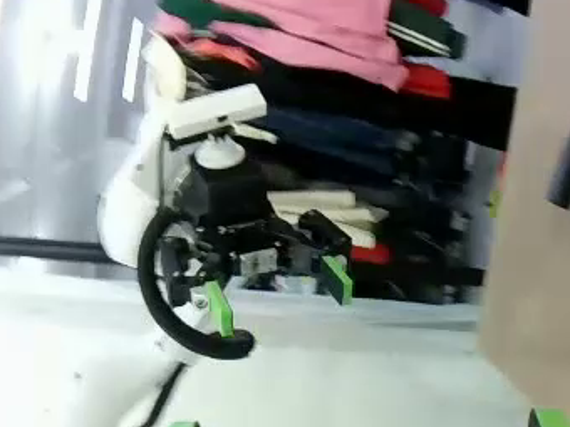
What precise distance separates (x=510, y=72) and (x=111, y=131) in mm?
3788

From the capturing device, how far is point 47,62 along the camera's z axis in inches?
148.67

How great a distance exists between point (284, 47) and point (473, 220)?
1.65m

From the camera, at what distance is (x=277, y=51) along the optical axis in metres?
1.65

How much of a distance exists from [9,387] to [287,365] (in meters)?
0.88

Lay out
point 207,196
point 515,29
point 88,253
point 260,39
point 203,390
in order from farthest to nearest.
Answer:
point 515,29 > point 88,253 > point 203,390 > point 260,39 > point 207,196

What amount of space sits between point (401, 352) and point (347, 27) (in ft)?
3.34

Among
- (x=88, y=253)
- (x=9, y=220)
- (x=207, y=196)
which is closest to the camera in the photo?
(x=207, y=196)

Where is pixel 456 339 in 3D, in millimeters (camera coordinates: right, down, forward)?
(598, 439, 2035)

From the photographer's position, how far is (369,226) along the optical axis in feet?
6.36

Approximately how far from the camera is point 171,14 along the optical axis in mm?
1712

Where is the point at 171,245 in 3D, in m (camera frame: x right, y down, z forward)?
(-0.100, 0.027, 0.532)

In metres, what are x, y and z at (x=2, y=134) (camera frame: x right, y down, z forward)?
(-1.634, -0.467, 3.247)

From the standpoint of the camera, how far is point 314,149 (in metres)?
1.80

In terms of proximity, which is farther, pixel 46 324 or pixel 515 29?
pixel 515 29

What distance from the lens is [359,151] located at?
1.81m

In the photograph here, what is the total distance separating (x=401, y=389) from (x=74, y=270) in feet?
4.80

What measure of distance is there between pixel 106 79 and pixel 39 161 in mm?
1370

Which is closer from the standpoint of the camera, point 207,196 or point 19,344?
point 207,196

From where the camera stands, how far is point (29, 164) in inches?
146.75

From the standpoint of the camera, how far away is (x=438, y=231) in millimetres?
3113

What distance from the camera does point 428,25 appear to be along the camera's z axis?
169.5cm

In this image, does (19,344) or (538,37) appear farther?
(19,344)
